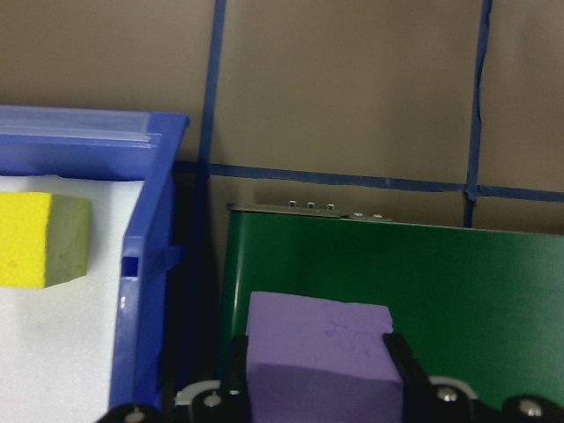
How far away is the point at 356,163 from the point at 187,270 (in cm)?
17.5

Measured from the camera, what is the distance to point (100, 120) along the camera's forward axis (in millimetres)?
296

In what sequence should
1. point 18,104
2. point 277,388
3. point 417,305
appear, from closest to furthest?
point 277,388
point 417,305
point 18,104

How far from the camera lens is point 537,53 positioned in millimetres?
378

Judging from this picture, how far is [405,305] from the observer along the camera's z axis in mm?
290

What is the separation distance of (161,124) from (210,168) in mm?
69

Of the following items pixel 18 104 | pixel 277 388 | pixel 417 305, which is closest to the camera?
pixel 277 388

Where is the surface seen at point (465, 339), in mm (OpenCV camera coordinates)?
(129, 91, 291)

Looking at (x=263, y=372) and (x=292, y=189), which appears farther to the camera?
(x=292, y=189)

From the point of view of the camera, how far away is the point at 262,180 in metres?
0.358

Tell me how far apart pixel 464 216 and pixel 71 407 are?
35.9cm

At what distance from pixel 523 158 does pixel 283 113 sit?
0.732 feet

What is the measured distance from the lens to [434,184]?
14.45 inches

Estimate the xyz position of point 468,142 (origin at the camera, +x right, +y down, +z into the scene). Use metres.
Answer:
(0.166, -0.063, 0.371)

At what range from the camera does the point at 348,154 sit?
0.364 metres

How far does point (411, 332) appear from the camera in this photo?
0.289 meters

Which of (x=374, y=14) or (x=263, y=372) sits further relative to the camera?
(x=374, y=14)

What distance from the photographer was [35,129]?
282 mm

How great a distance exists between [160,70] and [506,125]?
31.6 centimetres

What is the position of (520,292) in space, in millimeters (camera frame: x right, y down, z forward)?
(171, 59, 297)

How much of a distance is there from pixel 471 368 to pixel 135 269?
23.8 cm

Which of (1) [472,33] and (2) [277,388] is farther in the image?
(1) [472,33]

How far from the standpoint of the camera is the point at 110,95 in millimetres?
354
